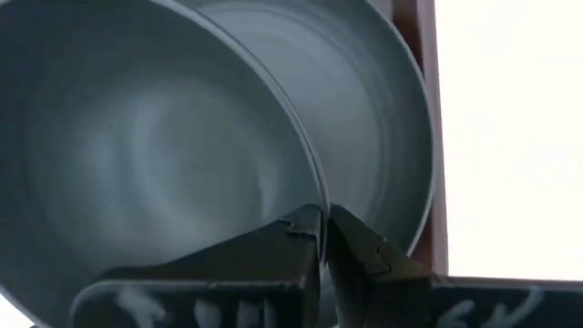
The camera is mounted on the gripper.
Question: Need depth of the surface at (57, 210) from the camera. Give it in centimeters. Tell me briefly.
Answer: Seen from the camera, the surface at (57, 210) lies at a depth of 13.6 cm.

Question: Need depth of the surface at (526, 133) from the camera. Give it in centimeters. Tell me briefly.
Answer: Seen from the camera, the surface at (526, 133) lies at a depth of 18.8 cm.

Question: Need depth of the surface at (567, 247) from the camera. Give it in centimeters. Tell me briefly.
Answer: Seen from the camera, the surface at (567, 247) lies at a depth of 18.8 cm.

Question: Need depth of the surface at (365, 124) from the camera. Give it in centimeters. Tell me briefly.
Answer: Seen from the camera, the surface at (365, 124) lies at a depth of 19.3 cm.

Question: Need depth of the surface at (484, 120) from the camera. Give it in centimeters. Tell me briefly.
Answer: Seen from the camera, the surface at (484, 120) lies at a depth of 19.0 cm.

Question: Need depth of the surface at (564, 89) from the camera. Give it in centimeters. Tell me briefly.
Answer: Seen from the camera, the surface at (564, 89) lies at a depth of 18.4 cm.

